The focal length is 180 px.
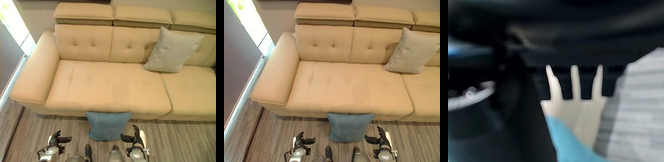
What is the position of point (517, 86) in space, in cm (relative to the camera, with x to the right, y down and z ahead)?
(-1.3, 0.2, 6.3)

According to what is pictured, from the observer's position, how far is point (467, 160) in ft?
0.186

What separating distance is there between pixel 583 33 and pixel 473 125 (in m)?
0.043

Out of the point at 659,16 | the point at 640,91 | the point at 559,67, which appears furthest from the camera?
the point at 640,91

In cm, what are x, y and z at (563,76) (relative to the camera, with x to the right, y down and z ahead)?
(0.5, -0.3, 11.0)

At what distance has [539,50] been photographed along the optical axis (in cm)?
6.4

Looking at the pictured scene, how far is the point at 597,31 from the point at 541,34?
0.017 m

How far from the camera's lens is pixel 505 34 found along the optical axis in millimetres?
57

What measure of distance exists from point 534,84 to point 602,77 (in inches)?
2.26

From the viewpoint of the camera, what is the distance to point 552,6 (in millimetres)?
47

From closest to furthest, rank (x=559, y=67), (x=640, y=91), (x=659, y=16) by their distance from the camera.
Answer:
(x=659, y=16)
(x=559, y=67)
(x=640, y=91)

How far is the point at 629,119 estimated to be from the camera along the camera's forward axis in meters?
0.766

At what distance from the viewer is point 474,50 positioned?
61 mm

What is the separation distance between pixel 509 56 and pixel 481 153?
0.108 ft

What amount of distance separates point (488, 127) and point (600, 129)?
835 mm

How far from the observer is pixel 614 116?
822mm

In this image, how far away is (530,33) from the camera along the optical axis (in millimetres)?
56

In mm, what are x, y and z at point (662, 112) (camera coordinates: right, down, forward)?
(453, 132, 691)

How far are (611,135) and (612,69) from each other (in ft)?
2.474

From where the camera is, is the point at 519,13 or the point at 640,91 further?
the point at 640,91

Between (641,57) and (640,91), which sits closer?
(641,57)

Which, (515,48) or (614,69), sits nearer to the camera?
(515,48)

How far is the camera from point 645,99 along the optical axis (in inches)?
30.38
